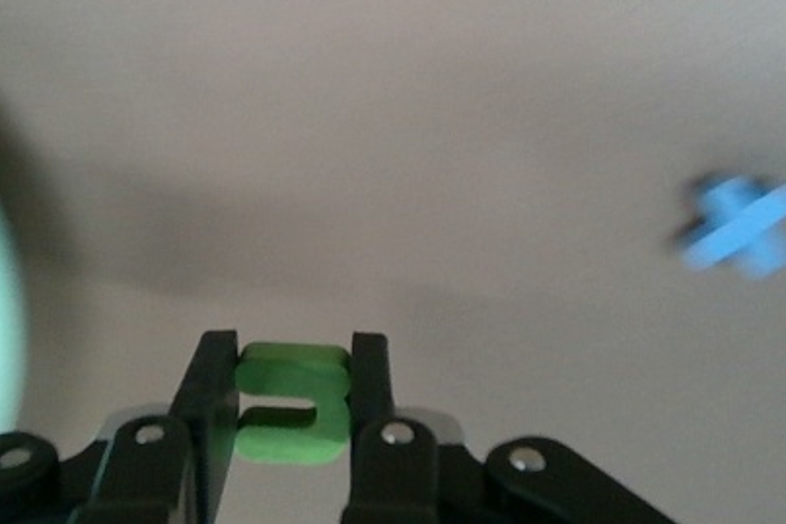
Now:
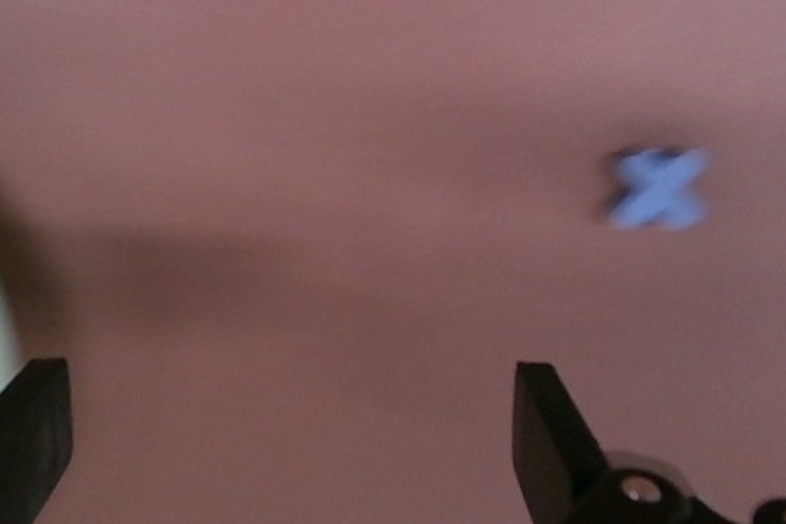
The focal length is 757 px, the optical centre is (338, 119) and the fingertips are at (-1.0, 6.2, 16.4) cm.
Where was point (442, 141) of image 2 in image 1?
[503, 138]
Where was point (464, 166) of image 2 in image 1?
[523, 170]
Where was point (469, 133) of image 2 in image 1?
[534, 134]
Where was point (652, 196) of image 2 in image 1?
[733, 232]
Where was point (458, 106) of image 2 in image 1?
[525, 102]
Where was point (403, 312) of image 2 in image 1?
[441, 312]
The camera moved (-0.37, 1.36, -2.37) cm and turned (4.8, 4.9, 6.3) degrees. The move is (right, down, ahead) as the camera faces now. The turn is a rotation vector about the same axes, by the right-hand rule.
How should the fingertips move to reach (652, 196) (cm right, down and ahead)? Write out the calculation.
In image 1: (733, 232)
Lens distortion: small
Without the rotation = (733, 232) rotated by (-4.8, -4.9, -6.3) degrees = (672, 252)
Parallax in y = 252 - 196 = 56 px
Pixels from centre = 252 - 119 = 133 px
Depth = (focal length × move down - pixels from centre × move ahead) / parallax = (757 × 1.36 - 133 × (-2.37)) / 56 = (1029.52 - (-315.21)) / 56 = 1344.73 / 56 = 24.0 cm
Right of the camera = (x - centre x) × depth / focal length = (652 - 338) × 24.0 / 757 = 10.0 cm
Down from the camera = (y - centre y) × depth / focal length = (196 - 119) × 24.0 / 757 = 2.4 cm
Offset = (right, down, depth) - fingertips = (10.0, 2.4, 24.0) - (-1.0, 6.2, 16.4) = (11.0, -3.8, 7.6) cm
Would closing now pinch that exact spot? no
